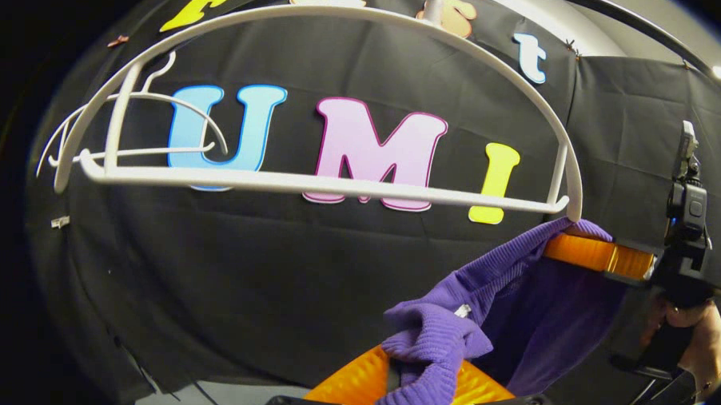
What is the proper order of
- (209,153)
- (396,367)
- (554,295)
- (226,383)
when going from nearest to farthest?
(396,367), (554,295), (209,153), (226,383)

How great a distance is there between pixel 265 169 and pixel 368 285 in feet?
1.513

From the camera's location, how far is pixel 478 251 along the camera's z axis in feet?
2.494

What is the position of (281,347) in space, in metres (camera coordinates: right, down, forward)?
(-0.293, 0.539, 0.706)

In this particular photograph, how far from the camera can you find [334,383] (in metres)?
0.082

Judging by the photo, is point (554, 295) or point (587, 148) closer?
point (554, 295)

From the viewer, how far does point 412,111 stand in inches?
25.38

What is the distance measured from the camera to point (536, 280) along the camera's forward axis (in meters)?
0.136

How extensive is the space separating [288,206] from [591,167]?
1090 millimetres

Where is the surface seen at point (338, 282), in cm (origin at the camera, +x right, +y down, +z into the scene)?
(-6.9, 25.5, 69.5)

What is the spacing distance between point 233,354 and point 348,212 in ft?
2.373

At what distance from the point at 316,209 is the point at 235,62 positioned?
0.520m

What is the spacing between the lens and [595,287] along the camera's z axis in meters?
0.105

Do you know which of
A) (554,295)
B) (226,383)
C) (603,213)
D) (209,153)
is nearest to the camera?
(554,295)

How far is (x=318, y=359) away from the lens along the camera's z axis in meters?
0.745

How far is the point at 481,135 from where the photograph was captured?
0.688 meters

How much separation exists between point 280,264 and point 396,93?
0.601m

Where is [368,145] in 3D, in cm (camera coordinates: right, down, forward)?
(1.6, -16.5, 64.2)

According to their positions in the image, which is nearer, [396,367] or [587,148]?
[396,367]

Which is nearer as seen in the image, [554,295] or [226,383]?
[554,295]

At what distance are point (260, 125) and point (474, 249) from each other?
74.9 cm

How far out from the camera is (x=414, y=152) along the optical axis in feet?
2.194

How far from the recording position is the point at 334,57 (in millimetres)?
580
